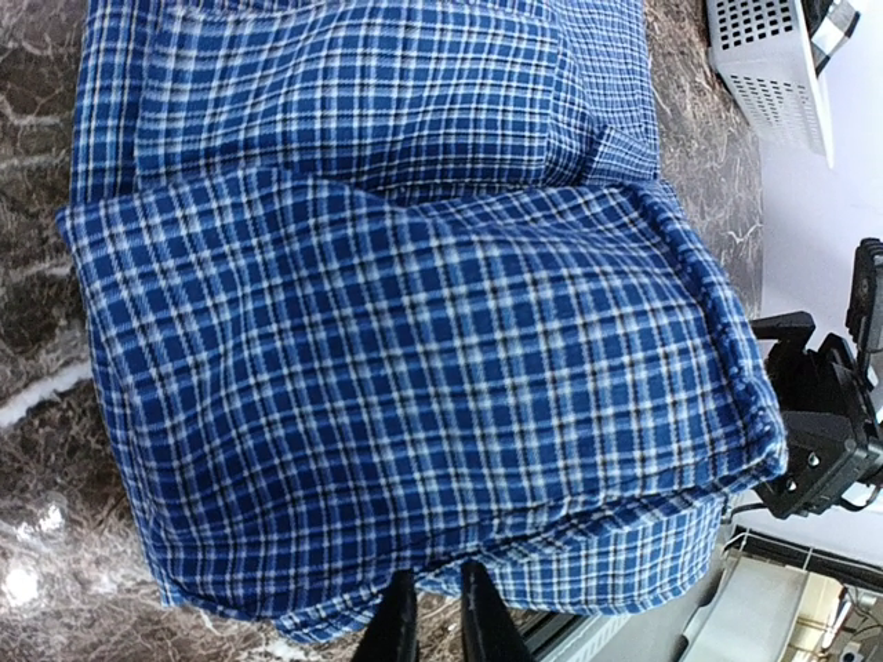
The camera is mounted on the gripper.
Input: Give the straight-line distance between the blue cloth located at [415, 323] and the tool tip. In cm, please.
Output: 5.6 centimeters
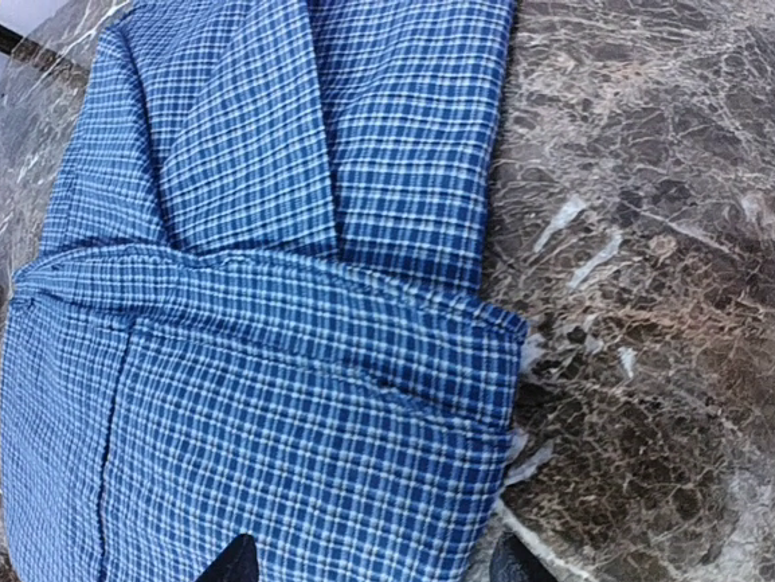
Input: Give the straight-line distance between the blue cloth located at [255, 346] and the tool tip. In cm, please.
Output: 8.7 centimeters
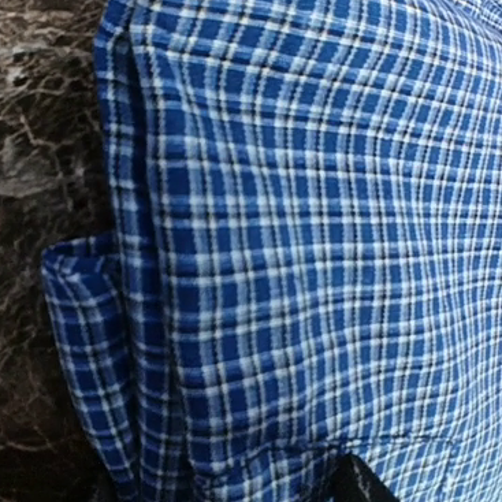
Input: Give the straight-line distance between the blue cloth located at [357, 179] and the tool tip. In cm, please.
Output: 7.0 centimeters
